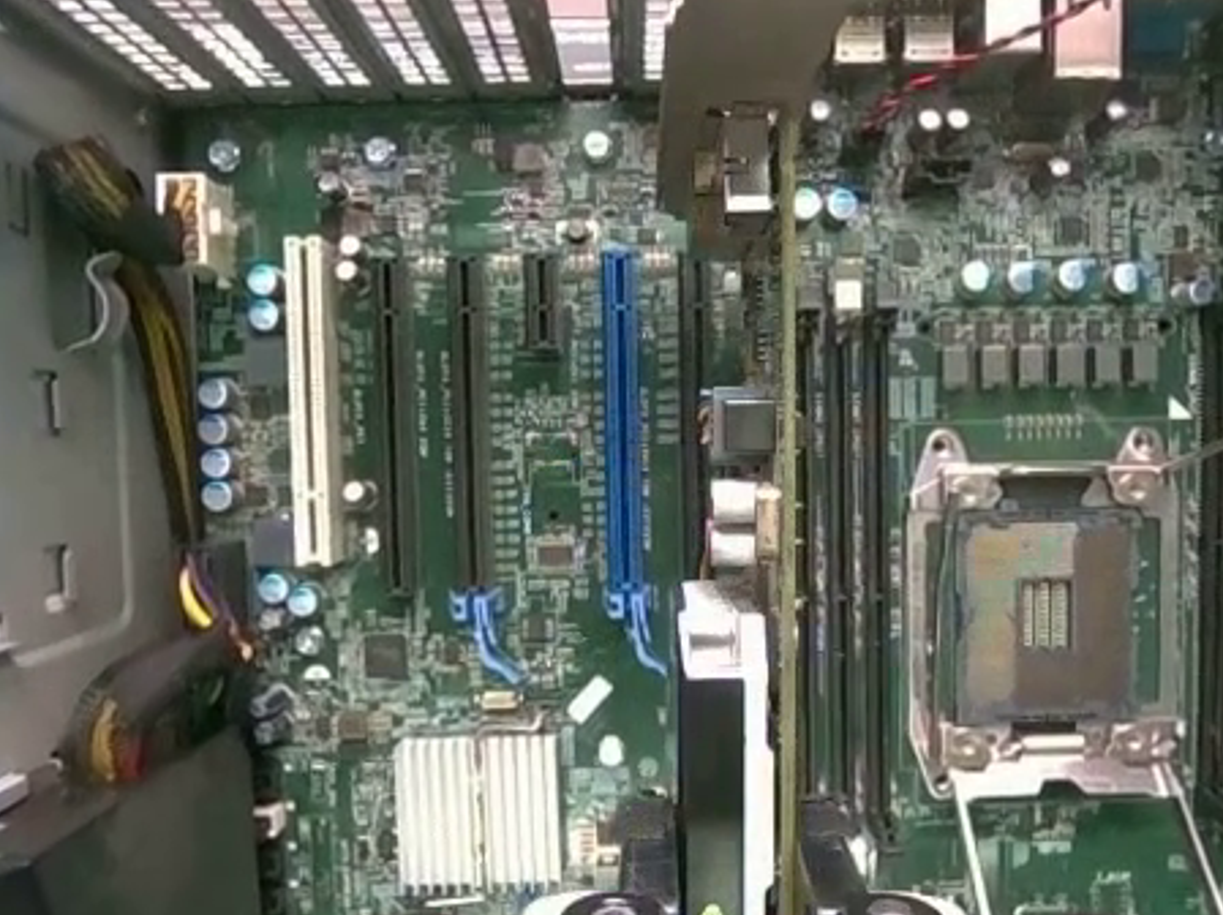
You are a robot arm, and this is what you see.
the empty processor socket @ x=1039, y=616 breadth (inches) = 3
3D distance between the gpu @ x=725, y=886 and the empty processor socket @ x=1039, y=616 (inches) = 8
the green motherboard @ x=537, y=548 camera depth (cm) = 30
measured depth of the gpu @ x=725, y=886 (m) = 0.13
